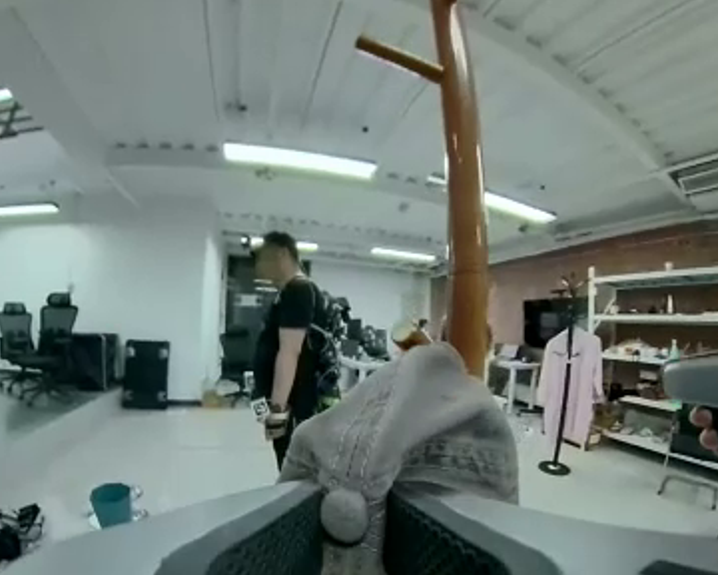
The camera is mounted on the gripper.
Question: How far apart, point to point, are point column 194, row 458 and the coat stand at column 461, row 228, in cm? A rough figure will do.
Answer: 275 cm

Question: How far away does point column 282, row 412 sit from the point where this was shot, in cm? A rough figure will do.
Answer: 113 cm

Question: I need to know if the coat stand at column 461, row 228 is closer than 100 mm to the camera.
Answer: nope

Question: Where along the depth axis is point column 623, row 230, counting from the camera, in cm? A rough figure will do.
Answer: 324 cm

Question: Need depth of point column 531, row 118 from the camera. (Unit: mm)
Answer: 2068 mm

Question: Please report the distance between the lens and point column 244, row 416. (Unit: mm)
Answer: 3241 mm

